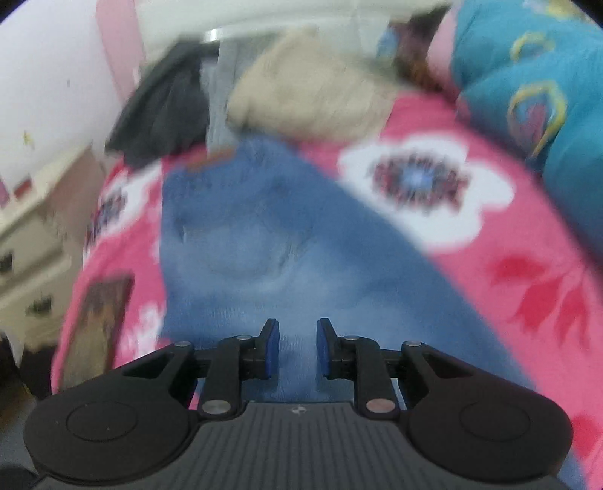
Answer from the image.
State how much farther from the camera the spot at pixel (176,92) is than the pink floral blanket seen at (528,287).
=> The spot at pixel (176,92) is farther by 8.1 inches.
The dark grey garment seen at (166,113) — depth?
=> About 15.7 inches from the camera.
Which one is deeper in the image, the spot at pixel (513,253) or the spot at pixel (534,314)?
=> It's the spot at pixel (513,253).
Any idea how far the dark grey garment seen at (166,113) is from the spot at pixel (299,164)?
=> My estimate is 11.6 inches.
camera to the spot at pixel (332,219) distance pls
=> Maybe 9.5 inches.
